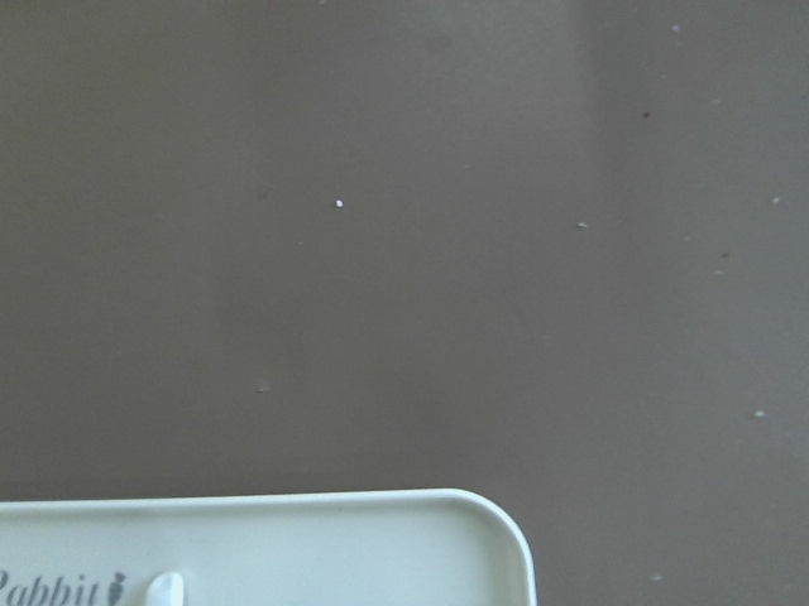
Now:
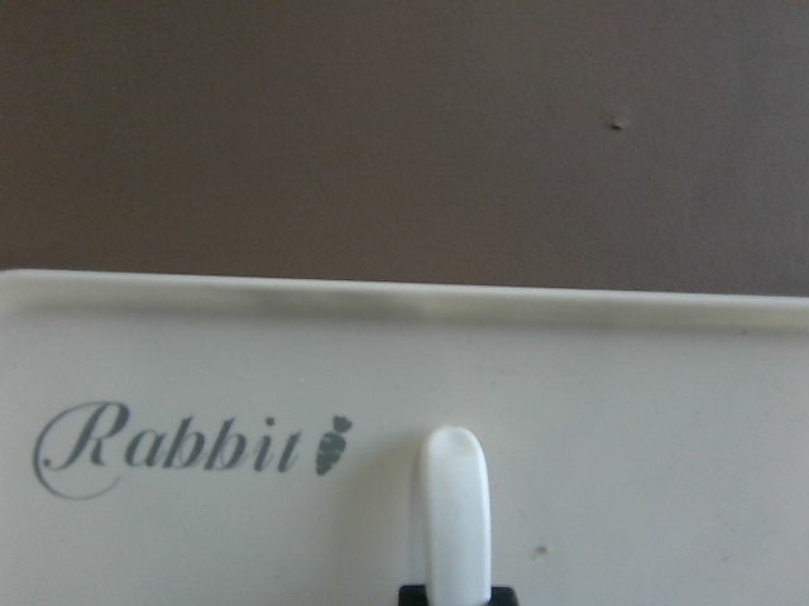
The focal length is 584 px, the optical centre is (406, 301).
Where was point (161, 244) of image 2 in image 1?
[21, 478]
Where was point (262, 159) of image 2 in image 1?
[71, 427]
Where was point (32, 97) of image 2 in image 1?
out of view
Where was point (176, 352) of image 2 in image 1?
[30, 540]
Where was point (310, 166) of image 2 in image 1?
[96, 428]
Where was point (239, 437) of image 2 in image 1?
[66, 587]
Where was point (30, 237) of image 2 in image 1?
out of view
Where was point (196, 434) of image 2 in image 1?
[43, 587]
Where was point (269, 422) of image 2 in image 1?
[81, 578]
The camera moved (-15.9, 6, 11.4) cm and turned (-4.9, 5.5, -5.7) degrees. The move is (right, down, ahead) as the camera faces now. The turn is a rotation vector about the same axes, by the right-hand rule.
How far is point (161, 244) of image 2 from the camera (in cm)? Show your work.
Match in image 1: (21, 478)
Lens distortion: small
Corrected for the turn = (21, 478) rotated by (4.9, -5.5, 5.7) degrees = (-71, 392)
Shift in x = -71 - 161 = -232 px
Pixels from centre = -71 - 406 = -477 px
Depth = (focal length * move right - pixels from centre * move ahead) / shift = (584 * (-15.9) - (-477) * 11.4) / (-232) = (-9285.6 - (-5437.8)) / (-232) = -3847.8 / (-232) = 16.6 cm
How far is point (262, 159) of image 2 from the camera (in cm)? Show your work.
Match in image 1: (71, 427)
Lens distortion: small
Corrected for the turn = (71, 427) rotated by (4.9, -5.5, 5.7) degrees = (-12, 344)
Shift in x = -12 - 262 = -274 px
Pixels from centre = -12 - 406 = -418 px
Depth = (focal length * move right - pixels from centre * move ahead) / shift = (584 * (-15.9) - (-418) * 11.4) / (-274) = (-9285.6 - (-4765.2)) / (-274) = -4520.4 / (-274) = 16.5 cm
